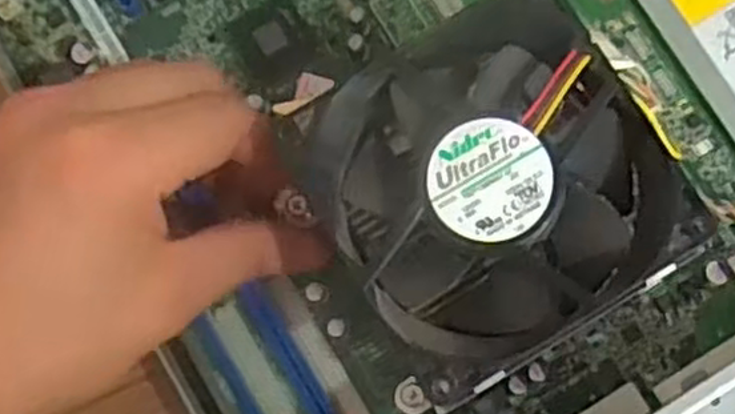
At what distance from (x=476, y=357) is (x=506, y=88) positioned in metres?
0.08

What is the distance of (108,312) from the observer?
0.820 ft

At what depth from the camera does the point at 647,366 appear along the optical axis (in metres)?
0.30

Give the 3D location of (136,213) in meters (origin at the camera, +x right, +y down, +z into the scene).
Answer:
(-0.060, 0.002, 0.246)

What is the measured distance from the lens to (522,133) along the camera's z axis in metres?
0.25

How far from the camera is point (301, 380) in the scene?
307 mm

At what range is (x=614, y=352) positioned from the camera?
300 millimetres

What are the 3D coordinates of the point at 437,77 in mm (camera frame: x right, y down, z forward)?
(21, -38, 267)

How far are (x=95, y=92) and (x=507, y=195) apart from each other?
4.45 inches

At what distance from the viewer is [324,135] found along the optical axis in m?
0.26

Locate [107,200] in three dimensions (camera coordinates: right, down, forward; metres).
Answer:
(-0.065, -0.001, 0.240)

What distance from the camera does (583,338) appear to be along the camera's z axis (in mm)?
302

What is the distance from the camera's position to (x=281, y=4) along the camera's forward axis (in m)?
0.34

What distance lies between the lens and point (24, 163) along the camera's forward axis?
0.24 metres
